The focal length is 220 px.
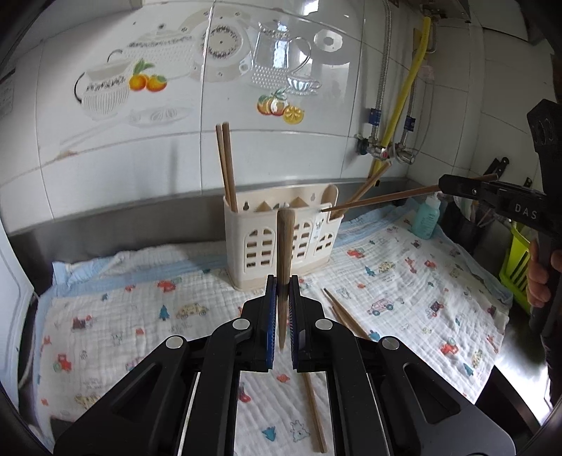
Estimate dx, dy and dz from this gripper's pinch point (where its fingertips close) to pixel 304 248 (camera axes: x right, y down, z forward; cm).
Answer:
(3.3, 0.0, 21.3)

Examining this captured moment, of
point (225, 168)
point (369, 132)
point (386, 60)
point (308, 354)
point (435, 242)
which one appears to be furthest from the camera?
point (435, 242)

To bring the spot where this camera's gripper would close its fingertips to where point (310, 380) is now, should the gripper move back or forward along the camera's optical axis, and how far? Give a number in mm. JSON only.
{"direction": "forward", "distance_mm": 87}

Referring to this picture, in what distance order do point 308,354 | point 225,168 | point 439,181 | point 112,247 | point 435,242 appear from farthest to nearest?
point 435,242 > point 112,247 > point 225,168 > point 439,181 > point 308,354

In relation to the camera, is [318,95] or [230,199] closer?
[230,199]

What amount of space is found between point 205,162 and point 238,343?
13.67 inches

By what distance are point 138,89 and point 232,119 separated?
0.177m

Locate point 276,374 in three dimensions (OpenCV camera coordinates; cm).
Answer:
(-0.9, 18.2, 22.3)

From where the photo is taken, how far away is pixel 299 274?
377 millimetres

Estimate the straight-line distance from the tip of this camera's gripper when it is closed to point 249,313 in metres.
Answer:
0.042

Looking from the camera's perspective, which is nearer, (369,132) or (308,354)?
(308,354)

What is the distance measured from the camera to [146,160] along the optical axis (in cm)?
29.9

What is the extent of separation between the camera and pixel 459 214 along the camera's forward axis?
1.612 ft

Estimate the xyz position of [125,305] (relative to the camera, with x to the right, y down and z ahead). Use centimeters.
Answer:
(-25.0, 12.5, 26.0)

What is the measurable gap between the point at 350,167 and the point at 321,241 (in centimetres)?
26.1

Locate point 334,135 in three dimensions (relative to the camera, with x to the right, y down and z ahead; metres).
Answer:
(0.115, -0.208, 0.450)

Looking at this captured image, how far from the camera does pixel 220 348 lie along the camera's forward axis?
6.3cm

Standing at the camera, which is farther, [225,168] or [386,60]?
[386,60]

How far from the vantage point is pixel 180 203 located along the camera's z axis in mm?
344

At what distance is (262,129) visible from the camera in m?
0.372

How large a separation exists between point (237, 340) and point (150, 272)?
1.114ft

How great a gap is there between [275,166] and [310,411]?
1.375ft

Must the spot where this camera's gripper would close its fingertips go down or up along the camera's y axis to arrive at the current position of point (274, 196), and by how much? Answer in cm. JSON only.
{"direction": "up", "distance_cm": 8.4}

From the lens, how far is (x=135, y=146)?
0.909 ft

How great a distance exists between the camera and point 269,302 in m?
0.097

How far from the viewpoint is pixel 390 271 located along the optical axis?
1.328 ft

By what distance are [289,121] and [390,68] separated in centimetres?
34.5
